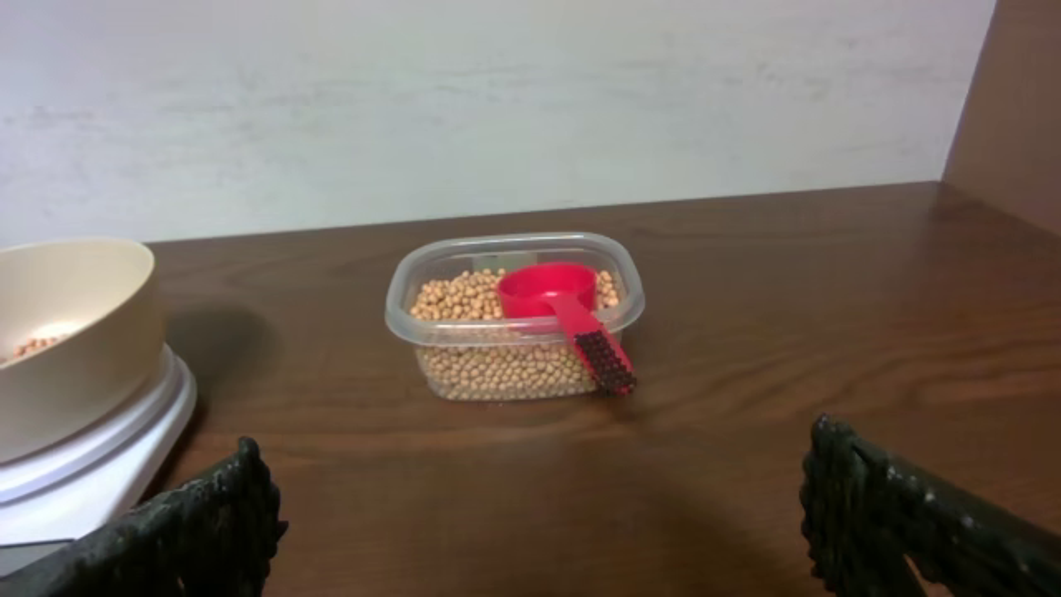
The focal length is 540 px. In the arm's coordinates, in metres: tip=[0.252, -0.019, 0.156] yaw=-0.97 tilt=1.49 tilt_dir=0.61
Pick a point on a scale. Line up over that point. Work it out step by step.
Scale: pixel (100, 446)
Where the gripper would land: below the image
Error right in the image ≈ -0.239 m
Error up in the image ≈ 0.145 m
Image right, in the arm's axes = (cos(yaw), sin(yaw)) = (cos(-0.97), sin(-0.97)) = (0.565, -0.825)
Image up, in the arm's axes = (-sin(yaw), cos(yaw)) = (0.825, 0.565)
Move = error right × image right + error up × image up = -0.239 × (0.565, -0.825) + 0.145 × (0.825, 0.565) = (-0.015, 0.279) m
Target = tip + move = (0.252, -0.019) + (-0.015, 0.279) = (0.237, 0.260) m
Distance to move = √((-0.015)² + 0.279²) = 0.279 m
Already lined up (within 0.02 m)? 0.279 ≥ 0.02, so no
